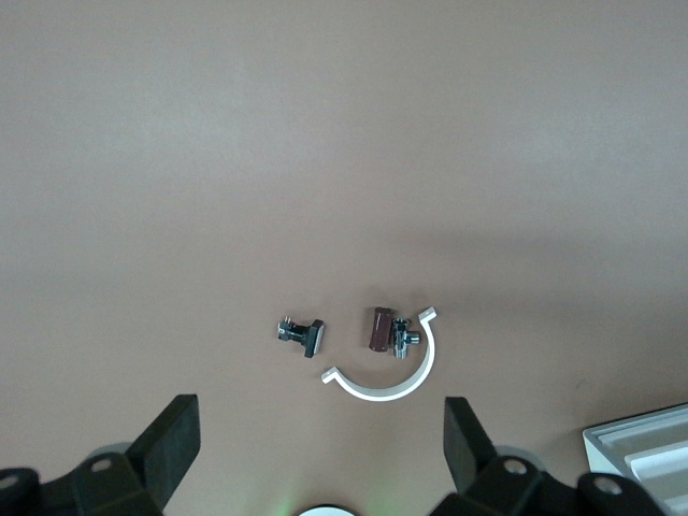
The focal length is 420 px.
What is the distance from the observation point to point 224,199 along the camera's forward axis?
0.593 meters

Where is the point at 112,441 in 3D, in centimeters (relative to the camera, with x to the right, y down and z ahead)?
(-38.2, 29.1, 67.1)

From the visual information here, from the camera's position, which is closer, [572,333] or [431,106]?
[431,106]

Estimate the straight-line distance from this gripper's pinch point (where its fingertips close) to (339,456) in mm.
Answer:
571

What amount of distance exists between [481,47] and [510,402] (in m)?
0.525

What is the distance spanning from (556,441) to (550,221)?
359mm

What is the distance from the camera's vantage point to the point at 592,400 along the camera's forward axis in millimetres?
657

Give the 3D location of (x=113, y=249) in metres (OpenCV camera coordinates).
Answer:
(-0.343, -0.019, 0.607)

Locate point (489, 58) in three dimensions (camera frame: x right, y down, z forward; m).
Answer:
(0.190, -0.273, 0.554)

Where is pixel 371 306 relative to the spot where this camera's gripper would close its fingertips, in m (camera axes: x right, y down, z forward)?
(0.046, 0.004, 0.461)

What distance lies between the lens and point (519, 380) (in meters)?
0.649

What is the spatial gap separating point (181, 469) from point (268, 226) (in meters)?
0.487

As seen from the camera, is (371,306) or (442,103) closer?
(442,103)

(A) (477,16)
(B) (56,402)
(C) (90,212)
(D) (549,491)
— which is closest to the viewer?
(D) (549,491)

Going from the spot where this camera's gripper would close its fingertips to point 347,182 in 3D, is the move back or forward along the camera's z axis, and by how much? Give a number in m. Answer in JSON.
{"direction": "forward", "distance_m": 0.423}

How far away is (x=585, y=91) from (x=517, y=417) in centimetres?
49.3

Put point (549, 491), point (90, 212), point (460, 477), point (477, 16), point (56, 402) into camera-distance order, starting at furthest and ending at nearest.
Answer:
point (56, 402) → point (90, 212) → point (477, 16) → point (460, 477) → point (549, 491)

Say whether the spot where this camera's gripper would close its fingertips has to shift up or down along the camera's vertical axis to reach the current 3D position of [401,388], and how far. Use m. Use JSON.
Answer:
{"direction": "down", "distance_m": 0.131}

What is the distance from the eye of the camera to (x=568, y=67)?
55.6 cm

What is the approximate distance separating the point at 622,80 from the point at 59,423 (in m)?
0.982

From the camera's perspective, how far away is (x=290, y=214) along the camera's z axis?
597mm

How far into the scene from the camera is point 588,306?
0.625 m

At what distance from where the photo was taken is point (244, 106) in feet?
1.859

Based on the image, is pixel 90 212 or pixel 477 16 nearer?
pixel 477 16

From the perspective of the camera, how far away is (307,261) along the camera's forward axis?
611 mm

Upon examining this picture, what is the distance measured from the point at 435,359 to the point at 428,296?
0.103m

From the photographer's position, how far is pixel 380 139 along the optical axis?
576 mm
